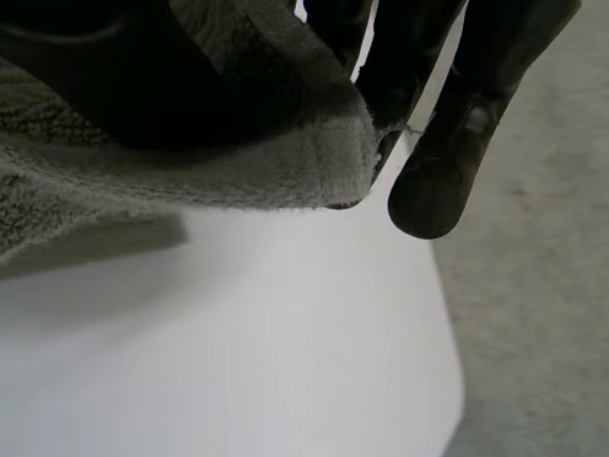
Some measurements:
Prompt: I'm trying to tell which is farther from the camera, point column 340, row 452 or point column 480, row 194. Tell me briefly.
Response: That would be point column 480, row 194.

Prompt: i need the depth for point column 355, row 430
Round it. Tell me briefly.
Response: Maybe 38 cm.

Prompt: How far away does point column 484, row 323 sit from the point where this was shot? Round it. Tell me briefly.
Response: Roughly 58 cm from the viewpoint.

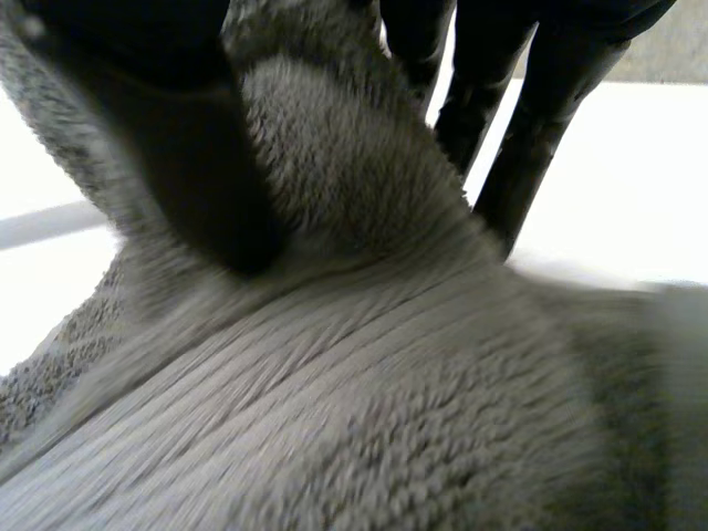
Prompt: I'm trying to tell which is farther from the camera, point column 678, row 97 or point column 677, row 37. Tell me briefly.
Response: That would be point column 677, row 37.

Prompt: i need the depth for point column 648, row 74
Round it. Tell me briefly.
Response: Maybe 54 cm.

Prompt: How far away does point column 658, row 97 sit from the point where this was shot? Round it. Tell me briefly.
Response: Roughly 44 cm from the viewpoint.

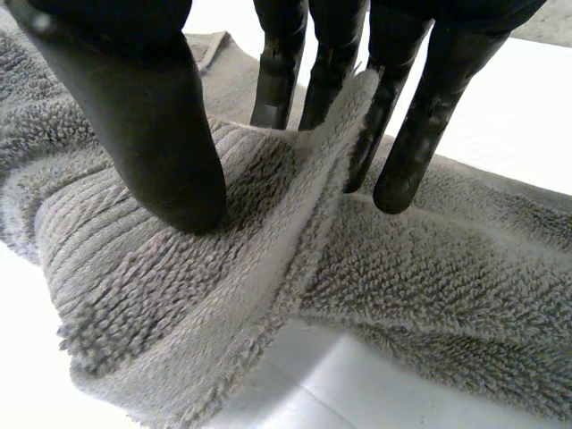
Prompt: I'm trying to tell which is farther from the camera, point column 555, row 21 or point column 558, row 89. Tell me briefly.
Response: That would be point column 555, row 21.

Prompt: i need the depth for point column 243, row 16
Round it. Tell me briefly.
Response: Maybe 53 cm.

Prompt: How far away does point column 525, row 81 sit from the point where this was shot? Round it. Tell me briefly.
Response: Roughly 39 cm from the viewpoint.

